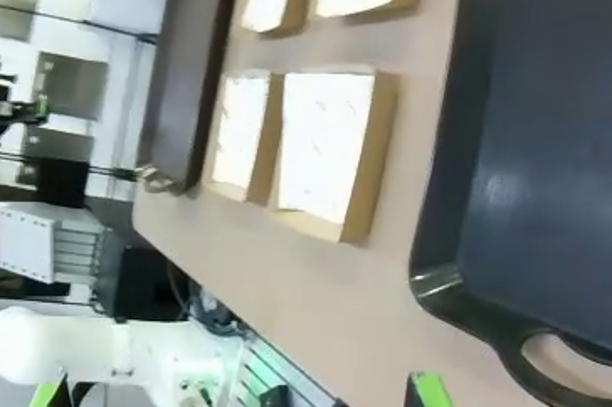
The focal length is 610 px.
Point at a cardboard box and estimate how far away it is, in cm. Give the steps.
Location: (337, 106)
Edge pixels: (318, 237), (344, 66)
Size in the image = √((344 - 318)² + (237 - 66)²) = 173 px
Real size ≈ 15.1 cm
Depth = focal length × real size / size in the image = 610 × 15.1 / 173 = 53.2 cm
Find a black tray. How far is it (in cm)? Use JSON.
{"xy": [590, 212], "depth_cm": 29.3}
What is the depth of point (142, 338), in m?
0.990
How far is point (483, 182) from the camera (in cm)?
37.2
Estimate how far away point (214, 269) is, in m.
0.765
